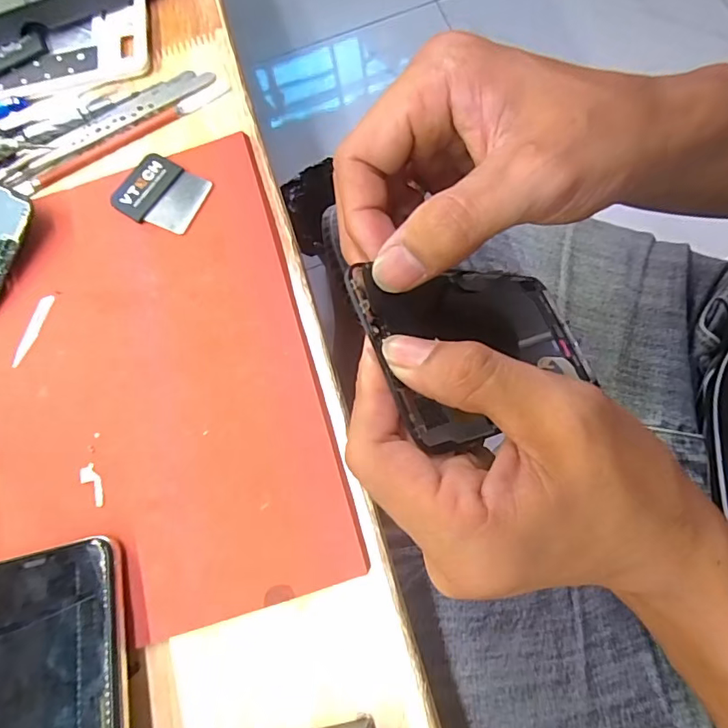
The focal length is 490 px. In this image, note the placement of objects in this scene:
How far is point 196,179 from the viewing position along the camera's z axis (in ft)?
0.903

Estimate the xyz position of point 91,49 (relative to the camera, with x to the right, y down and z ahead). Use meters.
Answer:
(-0.174, -0.201, 0.313)

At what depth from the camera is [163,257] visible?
266 millimetres

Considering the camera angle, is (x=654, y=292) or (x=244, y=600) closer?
(x=244, y=600)

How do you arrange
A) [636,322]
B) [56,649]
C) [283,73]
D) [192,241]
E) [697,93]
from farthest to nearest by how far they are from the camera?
[283,73] → [636,322] → [192,241] → [56,649] → [697,93]

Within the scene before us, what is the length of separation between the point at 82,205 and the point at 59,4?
0.142 m

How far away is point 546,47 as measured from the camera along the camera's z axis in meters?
1.205

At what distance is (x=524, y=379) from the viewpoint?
0.145 m

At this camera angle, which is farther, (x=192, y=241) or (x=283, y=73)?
(x=283, y=73)

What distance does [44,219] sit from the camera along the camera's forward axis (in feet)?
0.897

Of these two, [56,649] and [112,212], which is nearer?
[56,649]

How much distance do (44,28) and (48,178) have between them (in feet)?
0.354

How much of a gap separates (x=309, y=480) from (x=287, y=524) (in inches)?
0.84

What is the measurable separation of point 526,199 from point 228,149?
0.643 feet

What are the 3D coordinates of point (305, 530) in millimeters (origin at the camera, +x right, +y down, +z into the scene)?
(-26, 75, 220)

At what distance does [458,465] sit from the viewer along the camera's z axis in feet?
0.505

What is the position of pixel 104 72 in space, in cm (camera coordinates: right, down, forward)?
(-16.3, -18.3, 30.8)

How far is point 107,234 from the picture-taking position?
0.272m

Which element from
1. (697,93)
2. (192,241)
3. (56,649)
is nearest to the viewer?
(697,93)

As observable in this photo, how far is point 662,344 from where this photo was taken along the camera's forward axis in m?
0.370

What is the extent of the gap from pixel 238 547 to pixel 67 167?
243 mm

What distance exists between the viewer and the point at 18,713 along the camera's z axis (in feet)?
0.642

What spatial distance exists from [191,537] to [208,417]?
0.055 meters
